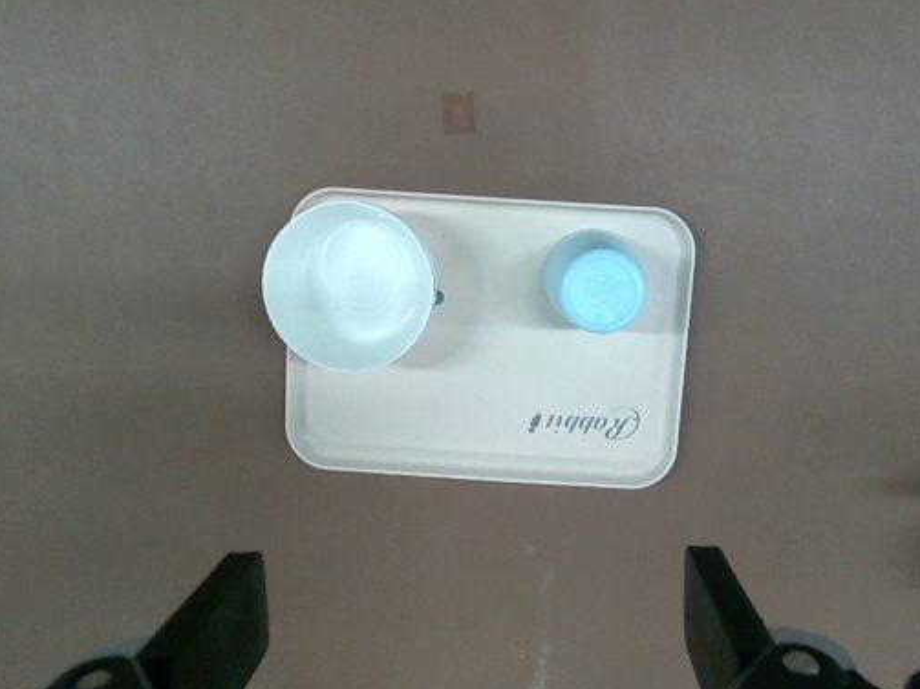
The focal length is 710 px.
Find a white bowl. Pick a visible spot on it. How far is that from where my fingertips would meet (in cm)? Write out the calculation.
Where the fingertips would meet: at (478, 562), depth ≈ 16.4 cm
White bowl: at (350, 284), depth ≈ 53.2 cm
Ahead = object depth - fingertip depth = 53.2 - 16.4 = 36.8 cm
Right of the fingertips ≈ -11.9 cm
Down from the fingertips ≈ -7.0 cm
Distance = √(ahead² + right² + down²) = √(36.8² + (-11.9)² + (-7.0)²) = 39.3 cm
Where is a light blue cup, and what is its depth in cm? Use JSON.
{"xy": [597, 284], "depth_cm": 44.7}
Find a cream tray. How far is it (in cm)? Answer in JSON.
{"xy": [483, 443], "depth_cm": 56.2}
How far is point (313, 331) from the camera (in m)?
0.514
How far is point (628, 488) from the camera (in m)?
0.567
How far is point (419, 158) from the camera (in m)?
0.537
